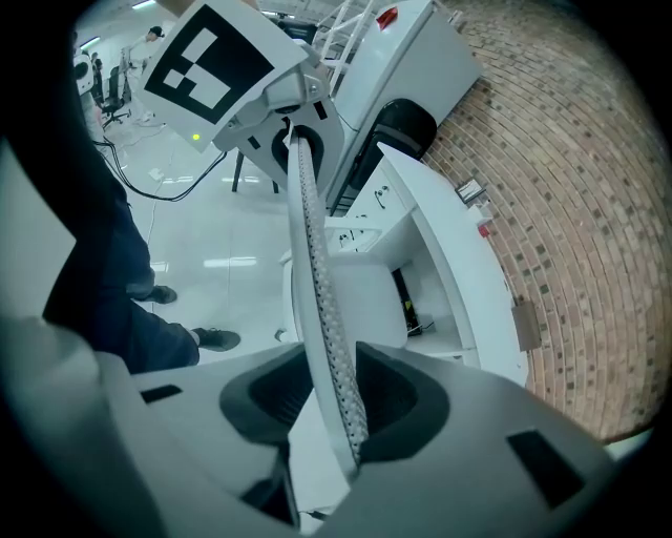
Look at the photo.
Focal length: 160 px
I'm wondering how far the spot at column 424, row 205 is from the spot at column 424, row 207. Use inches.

roughly 0.6 inches

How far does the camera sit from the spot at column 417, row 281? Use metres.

It's 1.006 metres away.

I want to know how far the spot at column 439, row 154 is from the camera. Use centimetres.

About 81.5 centimetres.

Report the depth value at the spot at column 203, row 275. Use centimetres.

That's 72.4 centimetres.

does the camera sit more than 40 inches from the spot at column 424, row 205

no

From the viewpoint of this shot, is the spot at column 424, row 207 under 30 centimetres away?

no

